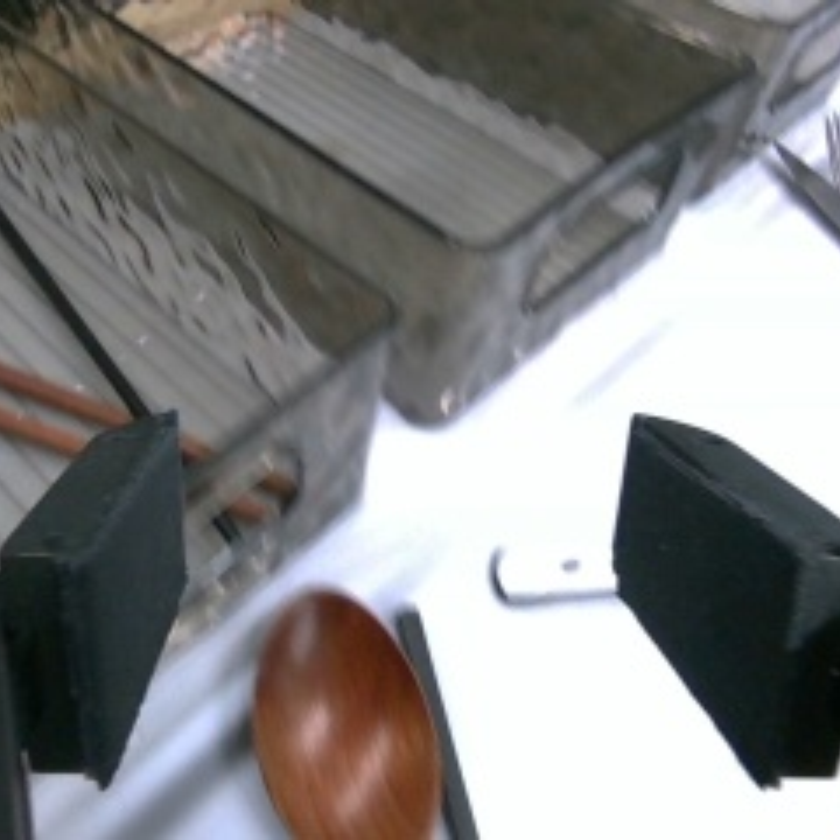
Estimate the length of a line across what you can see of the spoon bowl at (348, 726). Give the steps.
True size ≈ 4.2 cm
Edge pixels: (253, 714), (428, 714)
Size in pixels = 428 − 253 = 175 px
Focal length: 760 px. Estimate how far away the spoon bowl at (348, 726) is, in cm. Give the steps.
Depth = focal length × true size ÷ size in pixels = 760 × 4.2 ÷ 175 = 18.2 cm
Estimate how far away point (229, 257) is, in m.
0.216
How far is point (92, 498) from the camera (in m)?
0.078
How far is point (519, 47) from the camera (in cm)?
32.2
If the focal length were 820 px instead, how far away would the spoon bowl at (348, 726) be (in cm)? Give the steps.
Depth = focal length × true size ÷ size in pixels = 820 × 4.2 ÷ 175 = 19.7 cm
